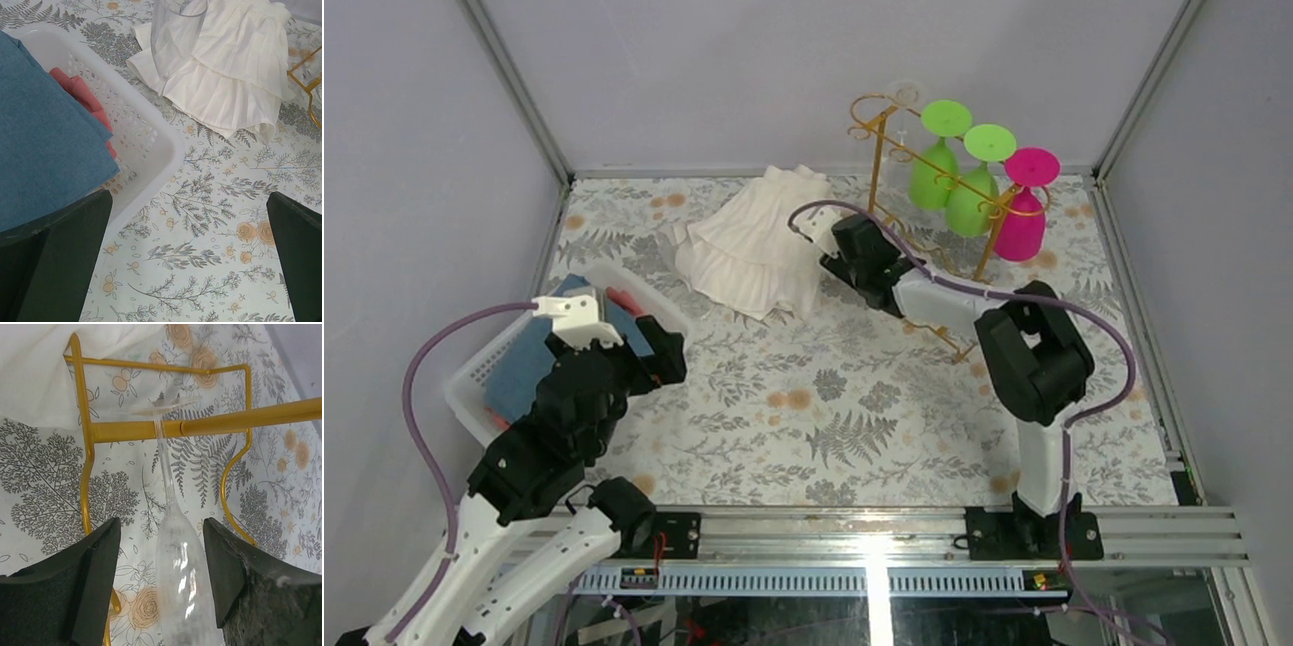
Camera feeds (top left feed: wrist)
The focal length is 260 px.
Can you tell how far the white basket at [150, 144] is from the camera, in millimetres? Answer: 343
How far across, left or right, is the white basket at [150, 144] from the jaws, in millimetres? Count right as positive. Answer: -51
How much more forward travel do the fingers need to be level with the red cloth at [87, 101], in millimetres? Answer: 202
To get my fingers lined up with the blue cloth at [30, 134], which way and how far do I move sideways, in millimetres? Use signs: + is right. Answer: -173
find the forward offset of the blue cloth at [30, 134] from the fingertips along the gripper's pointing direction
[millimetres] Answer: 124
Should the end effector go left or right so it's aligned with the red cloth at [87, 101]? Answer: left
